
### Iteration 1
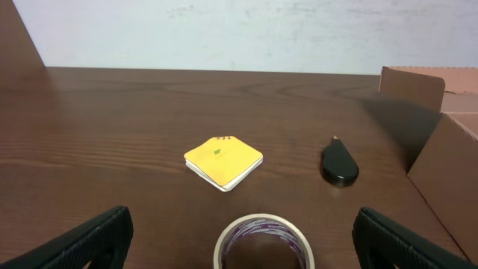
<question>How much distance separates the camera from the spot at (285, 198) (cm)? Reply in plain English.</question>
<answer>I'd say 29.9 cm.</answer>
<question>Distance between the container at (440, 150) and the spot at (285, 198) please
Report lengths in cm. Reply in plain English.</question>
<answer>Roughly 18.6 cm.</answer>
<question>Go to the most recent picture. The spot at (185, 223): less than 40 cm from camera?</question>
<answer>Yes.</answer>

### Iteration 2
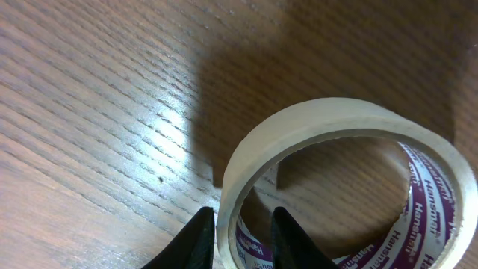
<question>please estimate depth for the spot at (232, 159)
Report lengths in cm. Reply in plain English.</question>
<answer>Close to 9.7 cm.</answer>

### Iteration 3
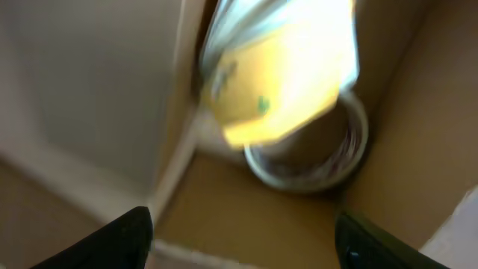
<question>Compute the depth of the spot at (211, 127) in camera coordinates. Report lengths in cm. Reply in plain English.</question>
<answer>Estimated at 20.4 cm.</answer>
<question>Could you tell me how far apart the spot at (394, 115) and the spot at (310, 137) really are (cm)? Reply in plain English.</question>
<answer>Just about 6.1 cm.</answer>
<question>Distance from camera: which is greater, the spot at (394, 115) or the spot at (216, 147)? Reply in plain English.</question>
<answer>The spot at (216, 147) is deeper.</answer>
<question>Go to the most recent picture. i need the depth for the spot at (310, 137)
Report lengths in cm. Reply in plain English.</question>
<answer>19.9 cm from the camera.</answer>
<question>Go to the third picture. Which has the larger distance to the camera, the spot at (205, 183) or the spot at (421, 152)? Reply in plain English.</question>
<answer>The spot at (205, 183) is farther.</answer>
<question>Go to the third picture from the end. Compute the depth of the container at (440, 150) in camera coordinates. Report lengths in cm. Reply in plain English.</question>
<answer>Depth: 27.4 cm.</answer>
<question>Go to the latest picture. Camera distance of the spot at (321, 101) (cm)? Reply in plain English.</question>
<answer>Depth: 14.9 cm.</answer>
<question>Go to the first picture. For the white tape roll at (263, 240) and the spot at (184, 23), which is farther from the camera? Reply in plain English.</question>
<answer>The more distant is the spot at (184, 23).</answer>
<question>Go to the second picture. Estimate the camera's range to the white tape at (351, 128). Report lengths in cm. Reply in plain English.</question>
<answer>The camera is 7.0 cm from the white tape at (351, 128).</answer>
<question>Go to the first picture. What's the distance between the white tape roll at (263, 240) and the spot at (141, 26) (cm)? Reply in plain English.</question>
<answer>About 53.8 cm, straight-line.</answer>
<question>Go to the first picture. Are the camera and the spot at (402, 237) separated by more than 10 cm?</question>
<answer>No.</answer>
